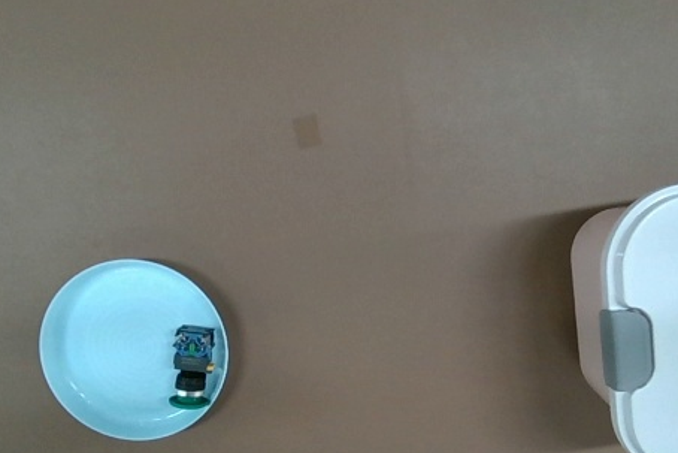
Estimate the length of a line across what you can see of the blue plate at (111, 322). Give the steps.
Real size ≈ 18.5 cm
Edge pixels: (39, 350), (227, 350)
Size in the image = 227 - 39 = 188 px
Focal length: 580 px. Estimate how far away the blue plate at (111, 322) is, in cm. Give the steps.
Distance from the camera = focal length · real size / size in the image = 580 · 18.5 / 188 = 57.1 cm
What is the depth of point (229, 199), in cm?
56.6
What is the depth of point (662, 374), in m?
0.445
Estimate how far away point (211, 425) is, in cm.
60.5
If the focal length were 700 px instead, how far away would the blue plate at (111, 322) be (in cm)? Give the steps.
Distance from the camera = focal length · real size / size in the image = 700 · 18.5 / 188 = 68.9 cm
